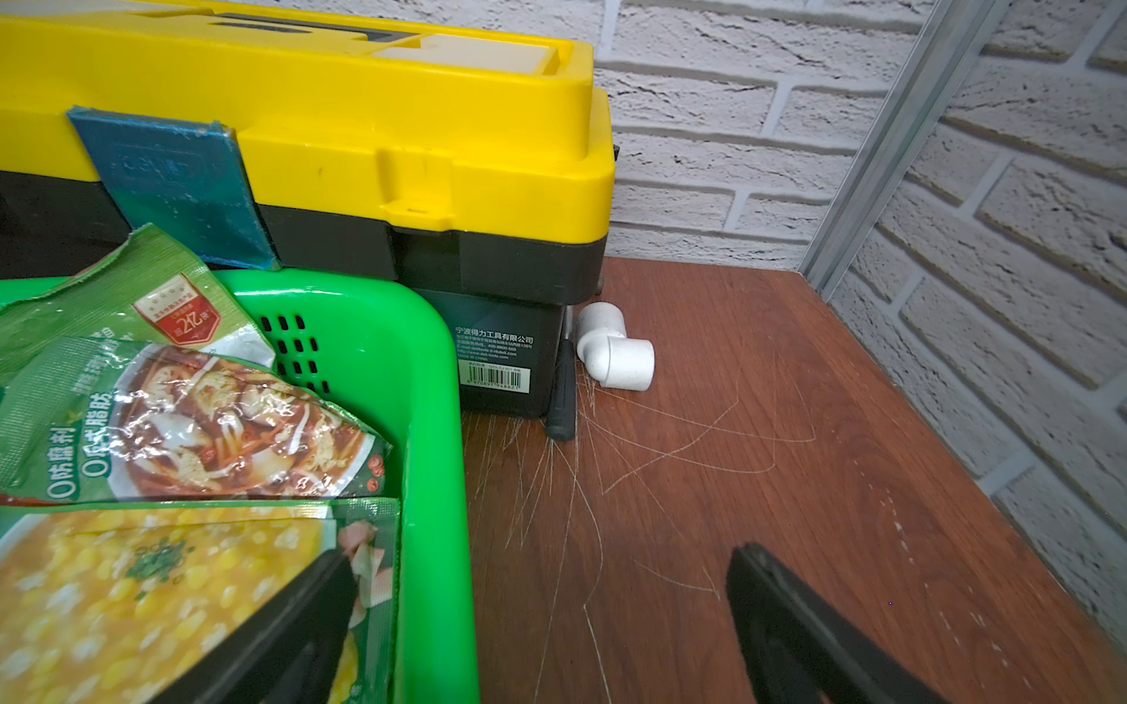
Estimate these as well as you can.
Depth to the slim black rod @ 564,391, please. Round it.

Roughly 10 in.

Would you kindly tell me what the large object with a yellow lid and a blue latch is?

It is a toolbox.

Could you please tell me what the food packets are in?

A green basket

What would a ruler say the white pipe elbow @ 612,347 is, lengthwise? Round it.

Roughly 3 in.

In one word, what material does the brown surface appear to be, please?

Wood

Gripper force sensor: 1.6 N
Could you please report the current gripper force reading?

1.6 N

From this vantage point, how far off is the condiment packets @ 183,421? Round it.

Roughly 6 in.

